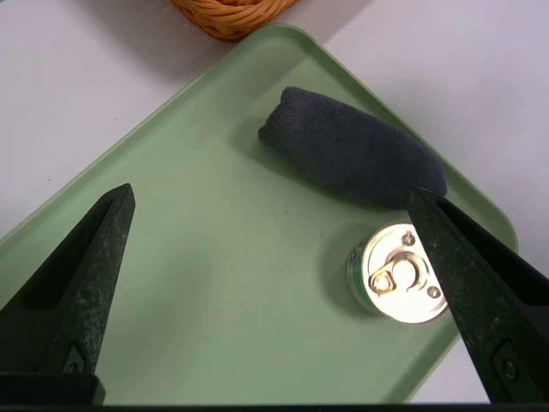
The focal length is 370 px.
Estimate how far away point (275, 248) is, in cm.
26.9
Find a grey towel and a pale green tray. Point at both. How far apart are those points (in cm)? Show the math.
Grey towel: pixel (357, 156), depth ≈ 23.7 cm
Pale green tray: pixel (240, 328), depth ≈ 25.5 cm
Offset in the image plane ≈ 13.8 cm
Depth offset = 25.5 − 23.7 = 1.8 cm
Distance = √(offset in the image plane² + depth offset²) = √(13.8² + 1.8²) = 13.9 cm
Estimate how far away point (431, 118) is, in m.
0.30
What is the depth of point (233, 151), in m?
0.28
